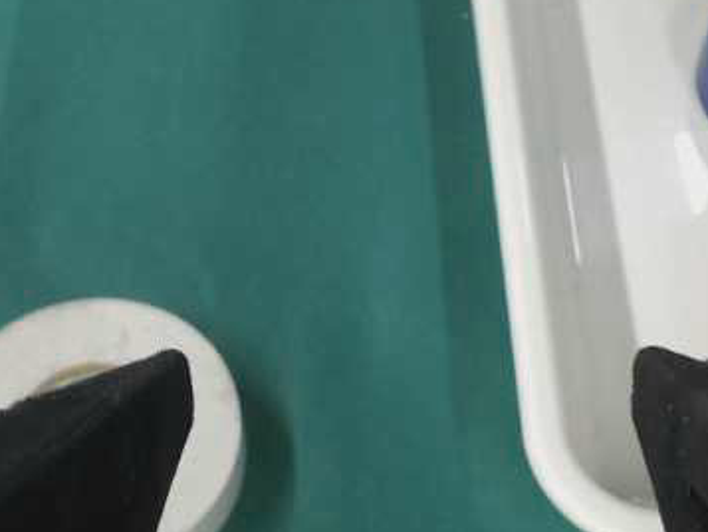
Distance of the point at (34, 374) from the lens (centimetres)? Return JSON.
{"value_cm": 31.6}
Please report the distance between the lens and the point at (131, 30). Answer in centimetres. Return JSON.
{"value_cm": 40.4}
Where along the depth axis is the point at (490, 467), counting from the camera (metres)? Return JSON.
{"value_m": 0.330}
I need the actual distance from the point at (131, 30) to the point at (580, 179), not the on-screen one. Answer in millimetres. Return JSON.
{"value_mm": 144}
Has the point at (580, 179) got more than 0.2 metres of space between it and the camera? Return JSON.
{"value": true}
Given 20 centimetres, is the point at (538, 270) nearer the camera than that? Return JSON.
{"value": false}
